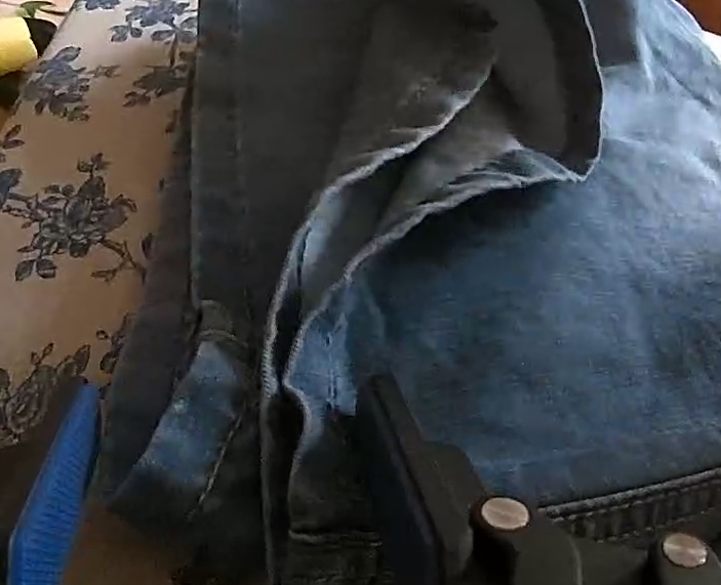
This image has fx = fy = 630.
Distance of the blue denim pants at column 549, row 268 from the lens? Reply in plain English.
Around 156 millimeters.
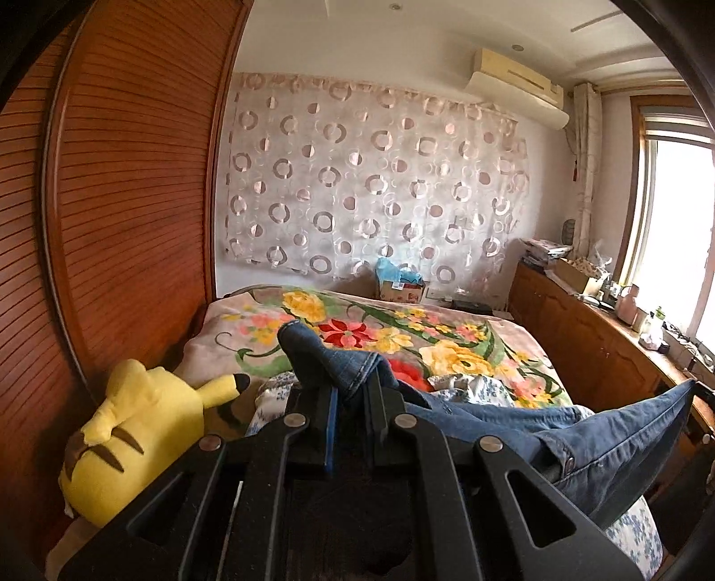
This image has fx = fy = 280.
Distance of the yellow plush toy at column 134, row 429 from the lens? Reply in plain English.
Around 301 millimeters.
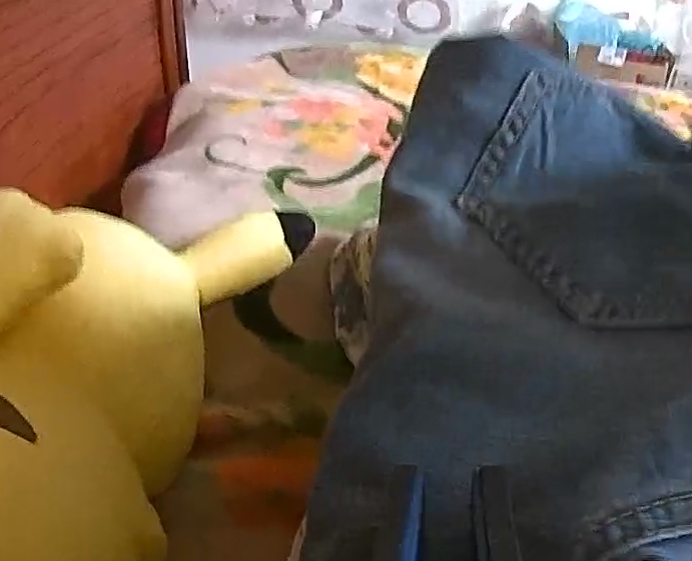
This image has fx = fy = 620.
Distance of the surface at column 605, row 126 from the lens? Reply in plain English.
Around 234 millimeters.
